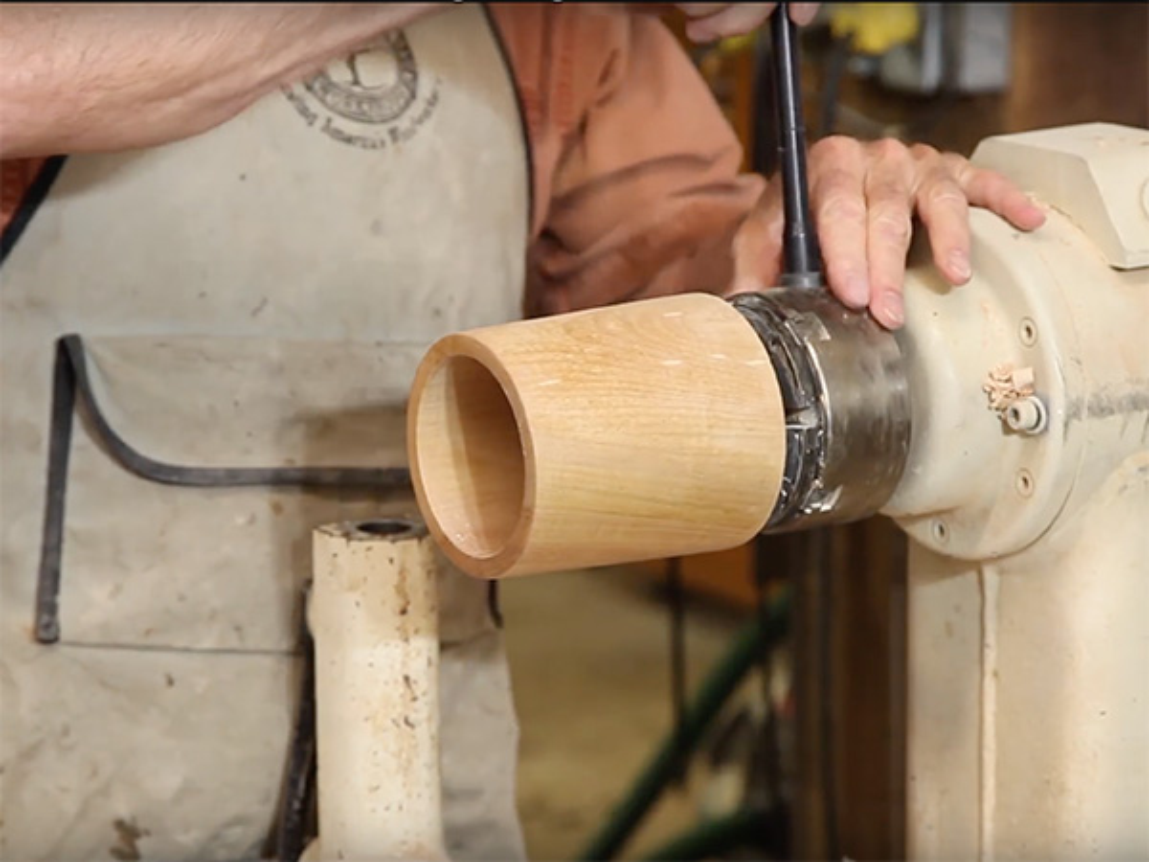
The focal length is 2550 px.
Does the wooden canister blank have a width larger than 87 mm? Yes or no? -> yes
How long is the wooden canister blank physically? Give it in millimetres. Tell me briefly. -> Maybe 170 mm.
